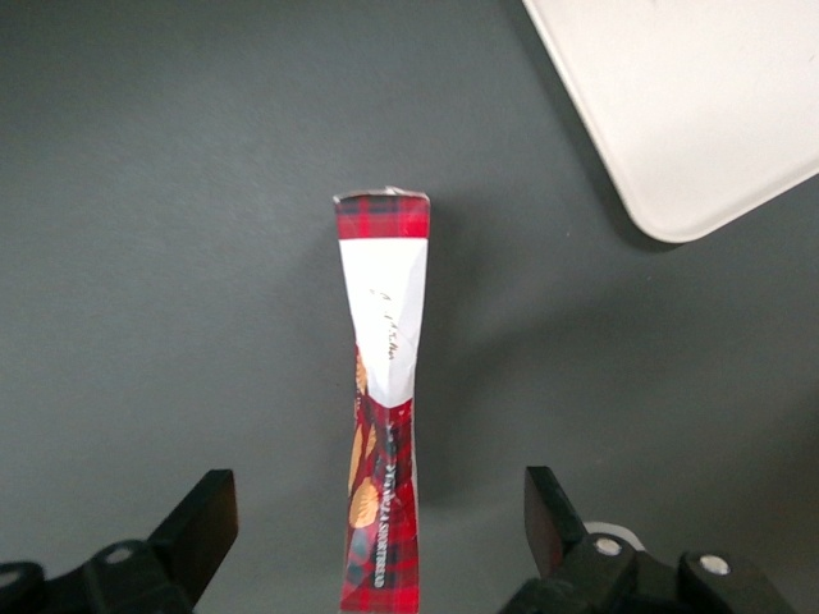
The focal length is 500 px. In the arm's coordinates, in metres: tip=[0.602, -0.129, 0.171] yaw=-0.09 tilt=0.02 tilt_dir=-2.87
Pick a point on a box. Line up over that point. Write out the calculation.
Box: pixel (385, 409)
Going straight down, the gripper lands at: (386, 412)
Offset right in the image ≈ -0.001 m
Offset up in the image ≈ 0.001 m
Image right, in the arm's axes = (cos(yaw), sin(yaw)) = (cos(-0.09), sin(-0.09)) = (0.996, -0.090)
Image up, in the arm's axes = (-sin(yaw), cos(yaw)) = (0.090, 0.996)
Move = offset right * image right + offset up * image up = -0.001 * (0.996, -0.090) + 0.001 * (0.090, 0.996) = (-0.001, 0.001) m
Target = tip + move = (0.602, -0.129) + (-0.001, 0.001) = (0.601, -0.128) m
Distance to move = sqrt((-0.001)^2 + 0.001^2) = 0.001 m
Lined up already (within 0.02 m)? 0.001 < 0.02, so yes
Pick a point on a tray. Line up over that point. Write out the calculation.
Tray: pixel (691, 104)
Going straight down, the gripper lands at: (386, 412)
Offset right in the image ≈ 0.177 m
Offset up in the image ≈ 0.151 m
Image right, in the arm's axes = (cos(yaw), sin(yaw)) = (cos(-0.09), sin(-0.09)) = (0.996, -0.090)
Image up, in the arm's axes = (-sin(yaw), cos(yaw)) = (0.090, 0.996)
Move = offset right * image right + offset up * image up = 0.177 * (0.996, -0.090) + 0.151 * (0.090, 0.996) = (0.190, 0.134) m
Target = tip + move = (0.602, -0.129) + (0.190, 0.134) = (0.792, 0.005) m
Distance to move = sqrt(0.190^2 + 0.134^2) = 0.232 m
Lined up already (within 0.02 m)? 0.232 >= 0.02, so no
